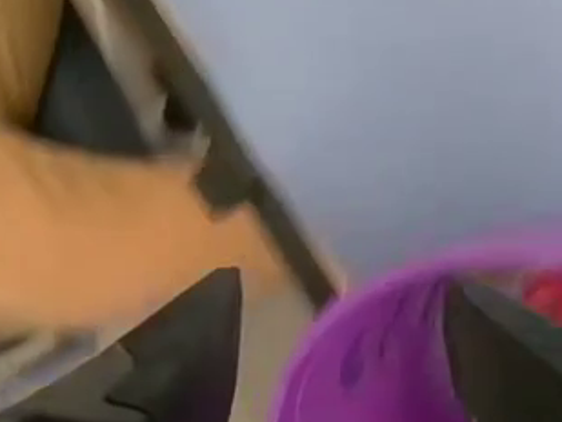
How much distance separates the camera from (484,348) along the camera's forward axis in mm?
87

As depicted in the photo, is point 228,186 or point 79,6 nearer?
point 228,186

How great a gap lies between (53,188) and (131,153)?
0.119m

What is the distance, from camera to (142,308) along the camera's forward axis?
23.39 inches

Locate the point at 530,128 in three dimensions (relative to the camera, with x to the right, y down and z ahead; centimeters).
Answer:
(10.1, -3.3, 23.4)

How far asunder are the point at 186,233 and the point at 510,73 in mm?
395

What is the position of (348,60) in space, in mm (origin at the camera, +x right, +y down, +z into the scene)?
(30, -66, 258)

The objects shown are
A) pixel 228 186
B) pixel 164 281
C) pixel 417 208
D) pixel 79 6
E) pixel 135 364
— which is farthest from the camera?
pixel 79 6

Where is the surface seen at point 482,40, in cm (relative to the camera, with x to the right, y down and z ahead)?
(8.1, -6.8, 23.3)

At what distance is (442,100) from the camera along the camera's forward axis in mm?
246

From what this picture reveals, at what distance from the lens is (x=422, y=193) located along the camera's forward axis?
0.855 ft

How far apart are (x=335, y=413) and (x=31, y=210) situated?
510 millimetres

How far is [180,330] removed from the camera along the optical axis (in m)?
0.078

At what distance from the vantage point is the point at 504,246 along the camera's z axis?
25.1 cm

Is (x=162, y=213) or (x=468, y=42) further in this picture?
(x=162, y=213)

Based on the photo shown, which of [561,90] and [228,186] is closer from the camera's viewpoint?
[561,90]

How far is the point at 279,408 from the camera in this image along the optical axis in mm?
178

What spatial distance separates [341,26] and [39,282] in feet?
1.578

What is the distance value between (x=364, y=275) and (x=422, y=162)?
0.063m

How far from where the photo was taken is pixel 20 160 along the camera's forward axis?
24.76 inches

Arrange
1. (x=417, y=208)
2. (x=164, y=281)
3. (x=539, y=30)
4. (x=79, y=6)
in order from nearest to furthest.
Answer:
1. (x=539, y=30)
2. (x=417, y=208)
3. (x=164, y=281)
4. (x=79, y=6)

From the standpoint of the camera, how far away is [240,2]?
27.1 centimetres

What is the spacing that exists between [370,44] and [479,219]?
0.292 ft
